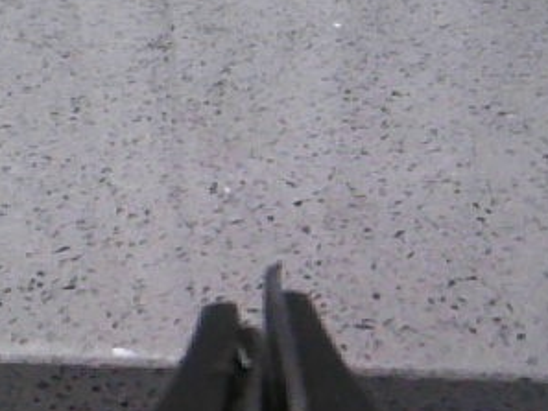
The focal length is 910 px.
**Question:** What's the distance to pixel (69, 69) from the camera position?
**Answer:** 11.8 inches

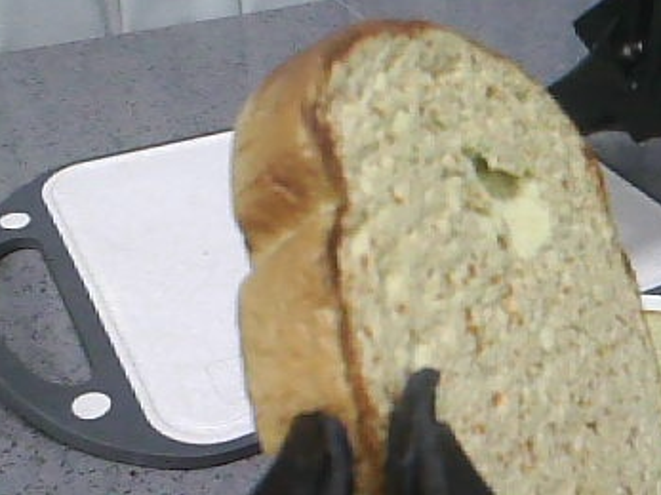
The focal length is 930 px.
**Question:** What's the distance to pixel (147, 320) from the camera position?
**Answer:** 17.0 inches

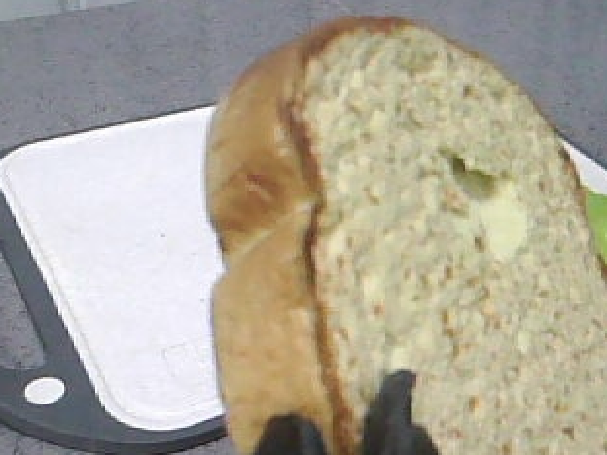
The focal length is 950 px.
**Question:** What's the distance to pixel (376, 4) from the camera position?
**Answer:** 28.8 inches

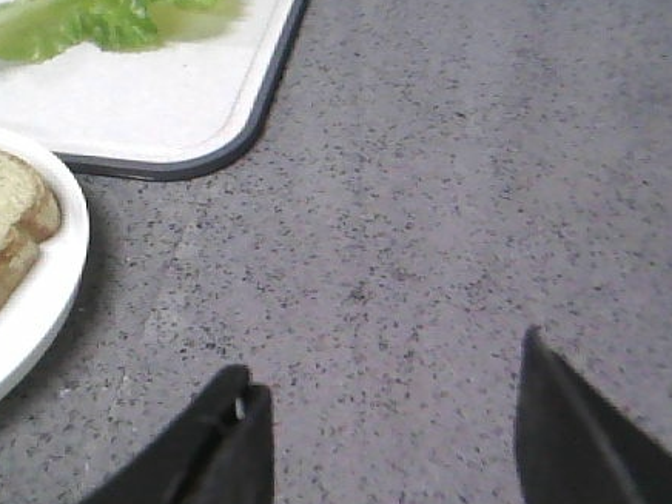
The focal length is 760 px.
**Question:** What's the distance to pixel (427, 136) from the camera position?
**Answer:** 15.5 inches

